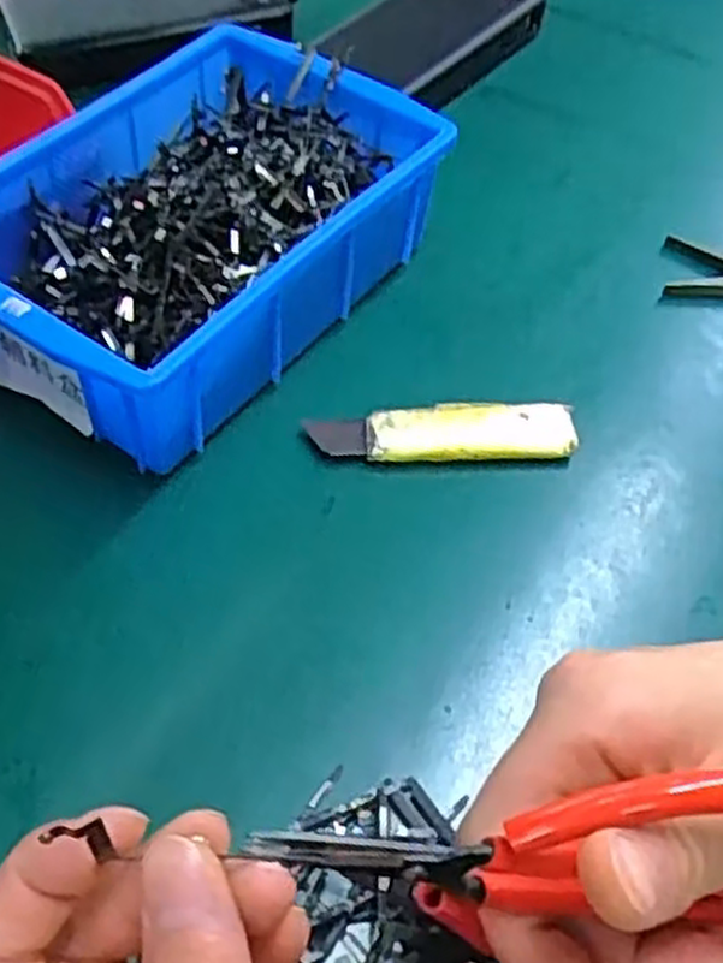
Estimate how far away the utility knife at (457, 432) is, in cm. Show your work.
Edge pixels: (302, 432), (576, 432)
Physical size across the line of sight ~ 11.0 cm
Size in pixels = 576 - 302 = 274 px
Focal length ~ 970 px
Distance = focal length * physical size / size in pixels = 970 * 11.0 / 274 = 38.9 cm
